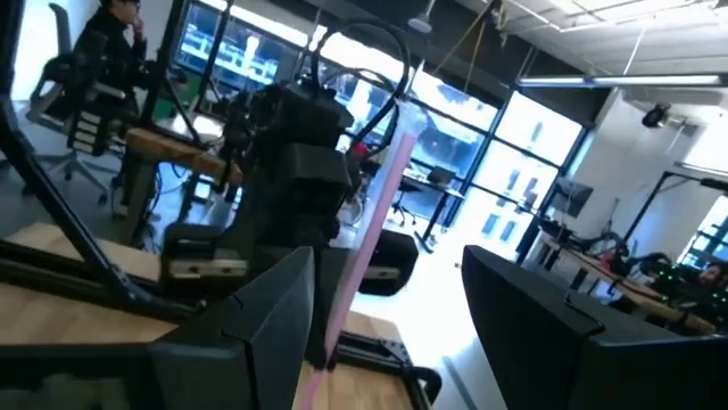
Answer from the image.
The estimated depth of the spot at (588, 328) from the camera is 0.06 metres.
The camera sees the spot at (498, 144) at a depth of 4.98 metres.
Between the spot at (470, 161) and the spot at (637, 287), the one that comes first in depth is the spot at (637, 287).
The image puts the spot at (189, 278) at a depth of 0.24 metres.
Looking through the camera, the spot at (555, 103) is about 4.90 metres away.
